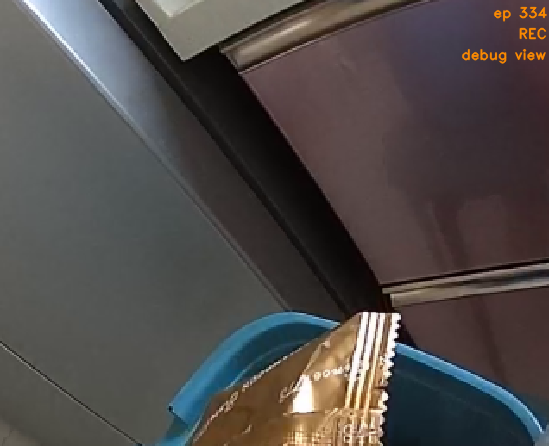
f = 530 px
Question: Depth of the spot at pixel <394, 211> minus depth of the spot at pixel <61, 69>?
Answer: 136 millimeters

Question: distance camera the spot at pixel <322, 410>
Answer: 108 millimeters

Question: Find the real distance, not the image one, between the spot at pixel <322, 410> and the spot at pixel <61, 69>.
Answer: 355 millimeters

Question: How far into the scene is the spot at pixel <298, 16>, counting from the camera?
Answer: 398 millimeters

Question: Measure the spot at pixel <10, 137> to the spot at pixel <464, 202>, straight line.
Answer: 418 millimeters

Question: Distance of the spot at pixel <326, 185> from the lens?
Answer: 510 millimeters

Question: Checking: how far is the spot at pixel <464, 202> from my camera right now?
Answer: 473 millimeters

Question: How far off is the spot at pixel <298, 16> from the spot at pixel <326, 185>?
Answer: 175 millimeters

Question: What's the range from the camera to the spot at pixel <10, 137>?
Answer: 431 millimeters

